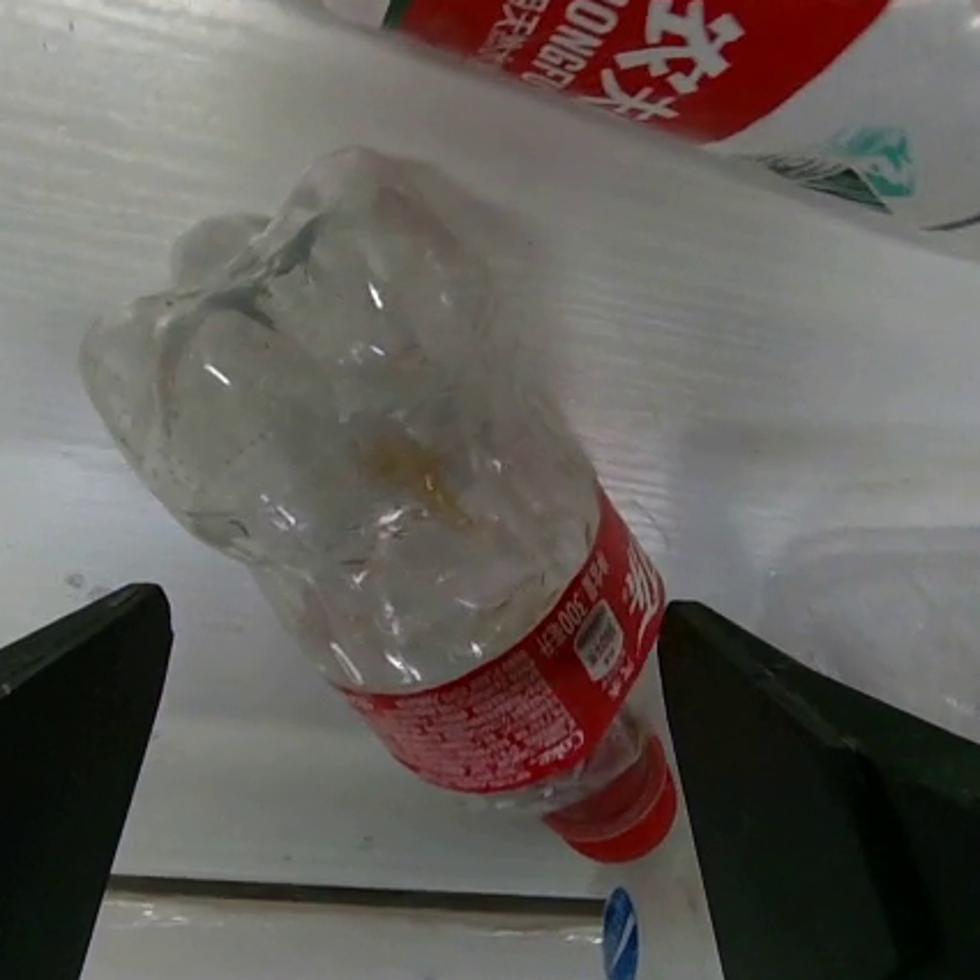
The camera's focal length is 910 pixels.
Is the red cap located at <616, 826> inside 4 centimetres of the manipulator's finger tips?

no

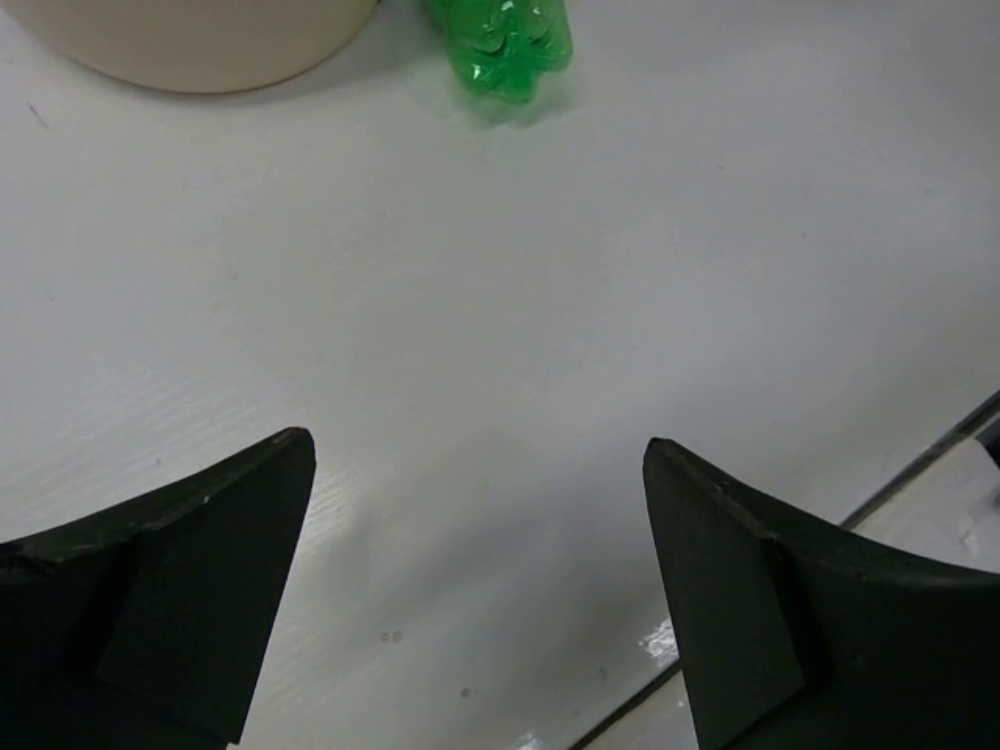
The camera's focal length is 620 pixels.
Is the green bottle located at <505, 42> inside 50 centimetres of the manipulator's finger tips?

yes

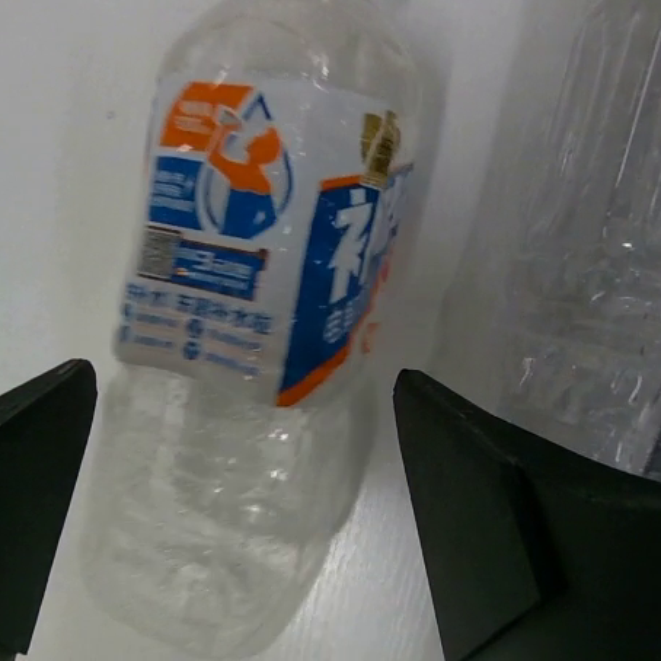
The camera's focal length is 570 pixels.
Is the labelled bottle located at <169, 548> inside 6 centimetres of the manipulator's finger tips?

no

